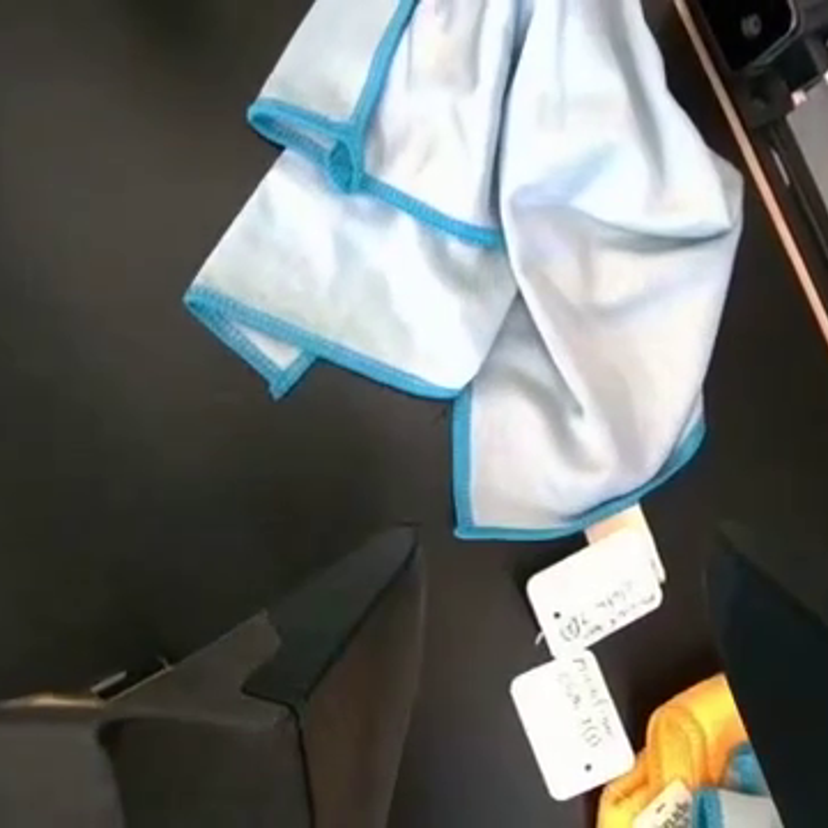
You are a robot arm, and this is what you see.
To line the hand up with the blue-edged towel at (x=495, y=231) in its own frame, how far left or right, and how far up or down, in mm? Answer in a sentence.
Move the gripper 13 millimetres to the left and 28 millimetres up.
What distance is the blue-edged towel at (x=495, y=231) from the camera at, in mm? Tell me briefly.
It's 270 millimetres away.
